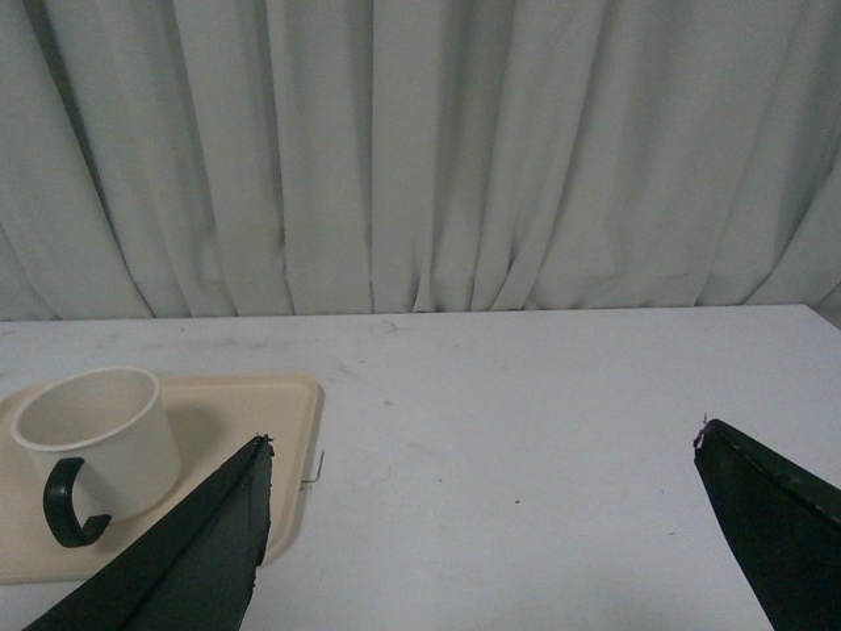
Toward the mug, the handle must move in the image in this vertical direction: up.
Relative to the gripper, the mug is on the left.
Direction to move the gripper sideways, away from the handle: right.
